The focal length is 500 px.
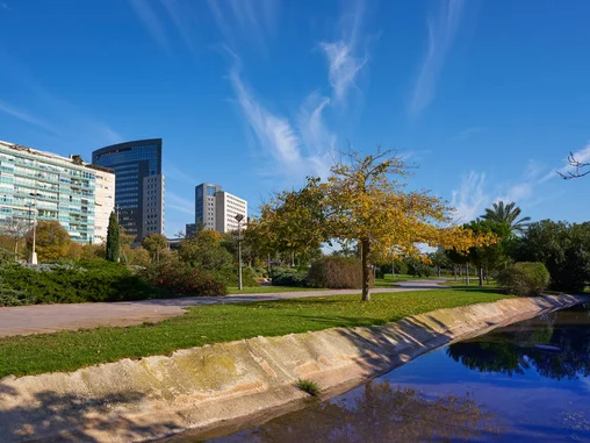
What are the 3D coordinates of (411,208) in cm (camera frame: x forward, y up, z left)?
(1981, 50, -460)

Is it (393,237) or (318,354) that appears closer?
(318,354)

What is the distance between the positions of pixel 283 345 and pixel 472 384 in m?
3.89

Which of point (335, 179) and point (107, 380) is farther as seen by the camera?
point (335, 179)

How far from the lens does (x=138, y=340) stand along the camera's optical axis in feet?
31.6

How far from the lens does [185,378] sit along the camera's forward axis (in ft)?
26.5

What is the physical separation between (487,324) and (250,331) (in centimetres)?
1454

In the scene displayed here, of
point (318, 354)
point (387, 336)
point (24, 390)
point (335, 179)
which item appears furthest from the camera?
point (335, 179)

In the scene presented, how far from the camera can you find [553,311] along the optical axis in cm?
3004

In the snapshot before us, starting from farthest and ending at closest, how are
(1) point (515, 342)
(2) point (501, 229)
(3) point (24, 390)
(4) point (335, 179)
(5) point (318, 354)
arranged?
(2) point (501, 229), (4) point (335, 179), (1) point (515, 342), (5) point (318, 354), (3) point (24, 390)

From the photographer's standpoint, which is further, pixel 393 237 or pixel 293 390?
pixel 393 237

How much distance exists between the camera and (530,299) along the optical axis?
106 ft

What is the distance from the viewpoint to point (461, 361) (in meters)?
12.9

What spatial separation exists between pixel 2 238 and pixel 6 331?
58291mm

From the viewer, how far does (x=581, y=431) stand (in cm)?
731

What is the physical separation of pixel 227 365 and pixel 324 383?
7.39ft

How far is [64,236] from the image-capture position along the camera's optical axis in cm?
7618

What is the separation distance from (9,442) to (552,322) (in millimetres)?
23108

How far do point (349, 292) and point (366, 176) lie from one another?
1188 cm

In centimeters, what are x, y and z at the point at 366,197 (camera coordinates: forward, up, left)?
(1831, 89, -261)

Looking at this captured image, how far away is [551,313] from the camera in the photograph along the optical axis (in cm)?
2830

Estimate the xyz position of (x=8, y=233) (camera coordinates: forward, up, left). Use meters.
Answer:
(77.00, -1.85, 45.37)

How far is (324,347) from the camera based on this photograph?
37.3ft
